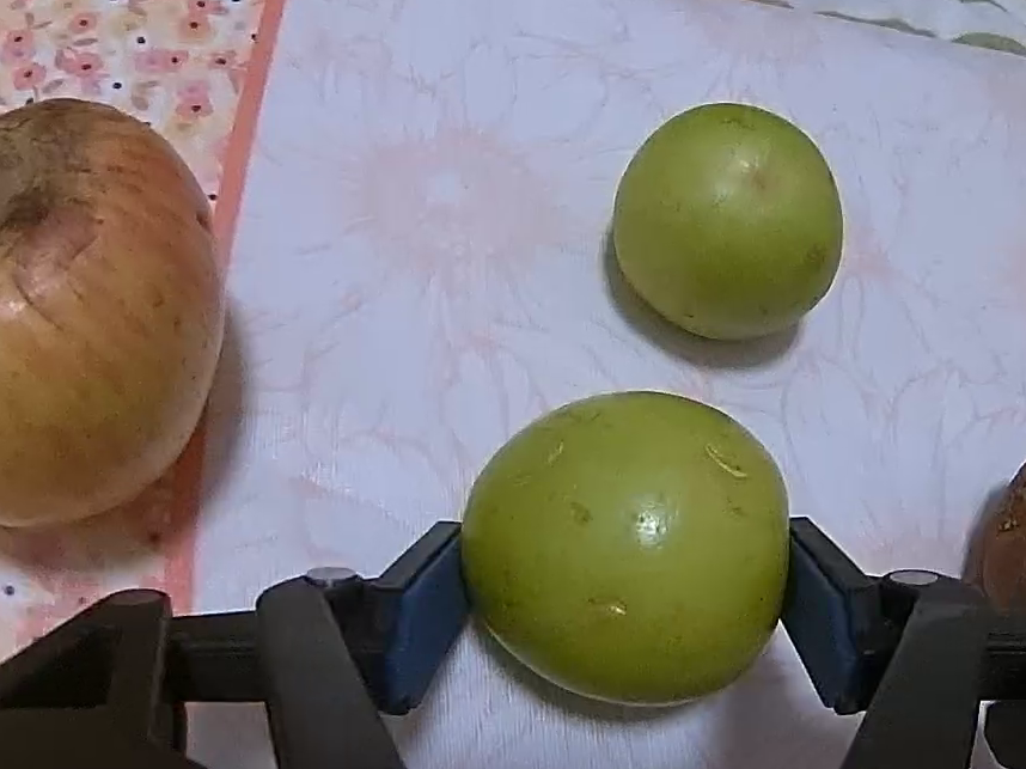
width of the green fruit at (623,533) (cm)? 5.0 centimetres.
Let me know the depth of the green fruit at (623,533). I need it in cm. 12.5 centimetres.
